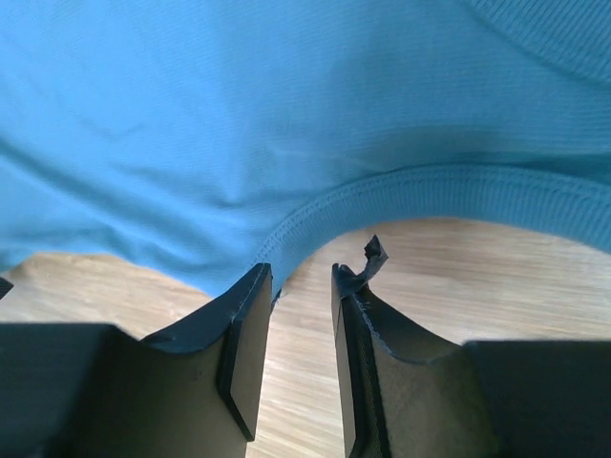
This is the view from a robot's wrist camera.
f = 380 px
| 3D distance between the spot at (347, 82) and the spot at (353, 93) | 0.4 cm |
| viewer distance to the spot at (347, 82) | 13.0 cm |
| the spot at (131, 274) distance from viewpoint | 25.2 cm |
